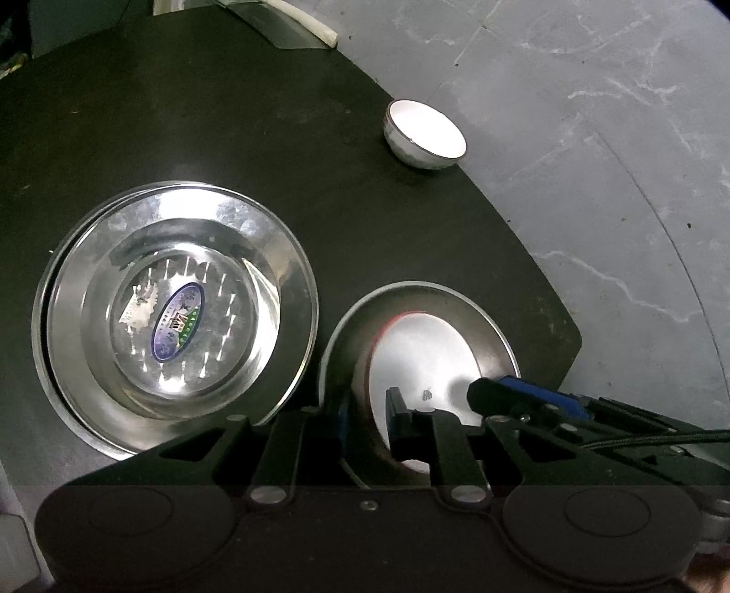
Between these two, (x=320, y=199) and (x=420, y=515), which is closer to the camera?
(x=420, y=515)

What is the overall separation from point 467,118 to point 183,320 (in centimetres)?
32.5

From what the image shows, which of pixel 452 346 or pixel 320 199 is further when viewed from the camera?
pixel 320 199

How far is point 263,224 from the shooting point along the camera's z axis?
189 mm

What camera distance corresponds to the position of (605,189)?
0.24 metres

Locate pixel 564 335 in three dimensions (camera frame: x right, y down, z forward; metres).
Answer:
(0.200, 0.024, 0.307)

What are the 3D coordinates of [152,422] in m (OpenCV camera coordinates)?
(-0.107, 0.055, 0.139)

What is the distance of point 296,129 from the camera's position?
0.27 m

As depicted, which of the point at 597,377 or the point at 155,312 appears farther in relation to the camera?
the point at 597,377

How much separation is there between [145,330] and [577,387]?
1.444ft

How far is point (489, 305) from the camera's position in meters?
0.28

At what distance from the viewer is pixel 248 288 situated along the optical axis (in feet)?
0.62

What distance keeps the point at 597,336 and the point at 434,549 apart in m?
0.36

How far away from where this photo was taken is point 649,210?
215mm

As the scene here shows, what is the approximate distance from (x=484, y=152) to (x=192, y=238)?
29.2 cm

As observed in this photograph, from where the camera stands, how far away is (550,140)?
257 mm

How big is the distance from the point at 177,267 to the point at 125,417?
9.2cm

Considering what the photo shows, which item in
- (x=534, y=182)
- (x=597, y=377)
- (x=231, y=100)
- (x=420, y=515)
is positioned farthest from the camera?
(x=597, y=377)

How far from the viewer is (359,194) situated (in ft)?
0.88

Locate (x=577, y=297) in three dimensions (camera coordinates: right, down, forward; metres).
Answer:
(0.223, -0.015, 0.315)

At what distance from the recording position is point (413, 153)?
0.922 ft

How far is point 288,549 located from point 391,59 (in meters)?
0.44

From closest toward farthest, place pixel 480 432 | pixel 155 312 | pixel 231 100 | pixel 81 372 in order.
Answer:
pixel 480 432, pixel 81 372, pixel 155 312, pixel 231 100
